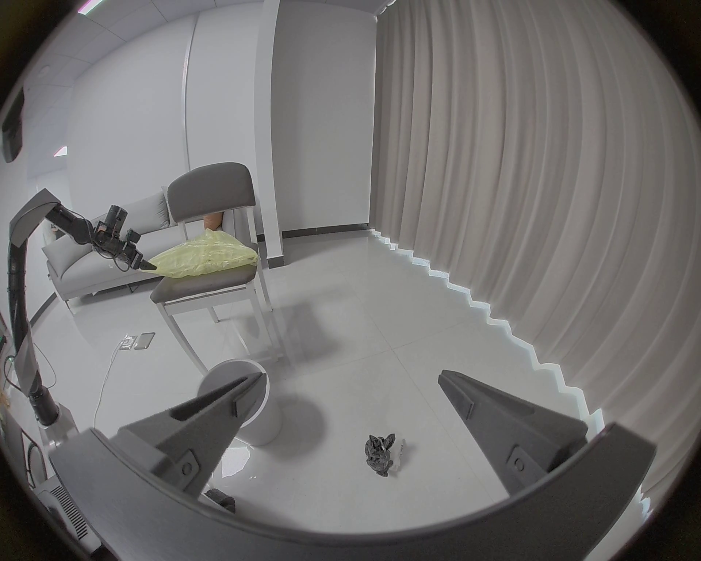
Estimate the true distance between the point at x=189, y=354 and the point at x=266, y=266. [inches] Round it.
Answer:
41 inches.
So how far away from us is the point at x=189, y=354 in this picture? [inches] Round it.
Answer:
23 inches.
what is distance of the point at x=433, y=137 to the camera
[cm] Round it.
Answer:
114 centimetres.
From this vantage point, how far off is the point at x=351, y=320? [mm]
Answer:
1015 millimetres.
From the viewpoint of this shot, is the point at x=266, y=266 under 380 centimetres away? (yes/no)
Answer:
Yes.
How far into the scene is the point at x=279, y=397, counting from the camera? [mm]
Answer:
632 millimetres.
